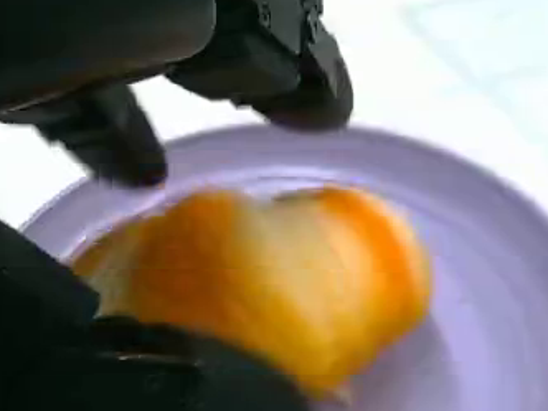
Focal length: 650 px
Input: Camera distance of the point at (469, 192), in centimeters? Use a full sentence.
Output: The camera sees the point at (469, 192) at a depth of 23.4cm.
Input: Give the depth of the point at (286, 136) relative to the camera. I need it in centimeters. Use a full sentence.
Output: The distance from the camera to the point at (286, 136) is 26.7cm.
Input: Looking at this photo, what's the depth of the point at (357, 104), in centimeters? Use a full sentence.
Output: In camera coordinates, the point at (357, 104) has a depth of 33.0cm.
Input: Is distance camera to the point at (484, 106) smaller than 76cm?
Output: Yes.
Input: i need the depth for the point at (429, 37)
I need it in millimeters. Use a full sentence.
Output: From where the picture was taken, the point at (429, 37) is about 378mm away.
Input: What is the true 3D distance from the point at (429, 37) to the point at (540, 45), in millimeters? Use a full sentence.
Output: The vector from the point at (429, 37) to the point at (540, 45) has a length of 58mm.
